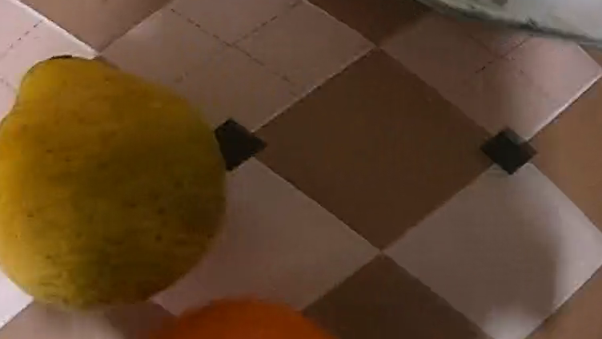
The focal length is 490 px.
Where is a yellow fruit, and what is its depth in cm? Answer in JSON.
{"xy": [102, 182], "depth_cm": 9.6}
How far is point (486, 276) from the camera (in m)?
0.138
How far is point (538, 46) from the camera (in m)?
0.136
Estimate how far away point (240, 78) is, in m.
0.141
